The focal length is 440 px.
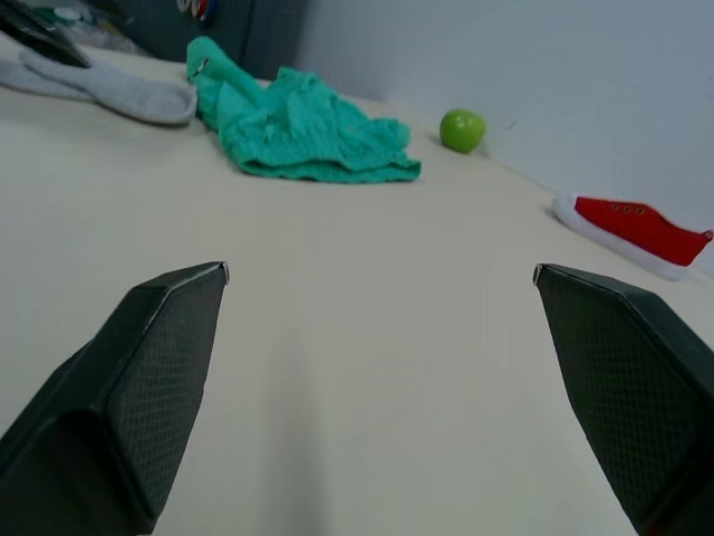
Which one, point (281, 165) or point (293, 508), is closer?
point (293, 508)

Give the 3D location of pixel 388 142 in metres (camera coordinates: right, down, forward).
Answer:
(0.037, -0.141, 0.514)

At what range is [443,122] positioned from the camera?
722mm

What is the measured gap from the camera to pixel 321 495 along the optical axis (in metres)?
0.147

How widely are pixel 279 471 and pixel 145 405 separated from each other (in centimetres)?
10.1

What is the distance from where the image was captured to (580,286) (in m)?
0.081

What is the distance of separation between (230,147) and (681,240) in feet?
1.548

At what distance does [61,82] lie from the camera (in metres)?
0.398

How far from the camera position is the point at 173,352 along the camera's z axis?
0.232ft

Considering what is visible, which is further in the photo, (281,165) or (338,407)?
(281,165)

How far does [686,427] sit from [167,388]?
0.244ft

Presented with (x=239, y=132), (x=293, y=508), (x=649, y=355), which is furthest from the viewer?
(x=239, y=132)

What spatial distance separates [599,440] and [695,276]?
567 mm

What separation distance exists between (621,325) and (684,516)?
0.087 ft

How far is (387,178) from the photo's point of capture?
477 millimetres

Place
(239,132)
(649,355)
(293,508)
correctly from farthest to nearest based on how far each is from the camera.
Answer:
(239,132) > (293,508) > (649,355)

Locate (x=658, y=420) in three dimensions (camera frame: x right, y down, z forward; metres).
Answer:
(0.043, 0.022, 0.061)

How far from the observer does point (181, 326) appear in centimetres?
7.4

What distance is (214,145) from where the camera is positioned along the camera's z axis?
1.357ft

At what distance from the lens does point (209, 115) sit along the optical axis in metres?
0.426

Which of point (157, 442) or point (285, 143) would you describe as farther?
point (285, 143)

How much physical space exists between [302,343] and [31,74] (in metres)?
0.378

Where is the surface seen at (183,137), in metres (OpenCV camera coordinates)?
(-0.162, -0.117, 0.407)
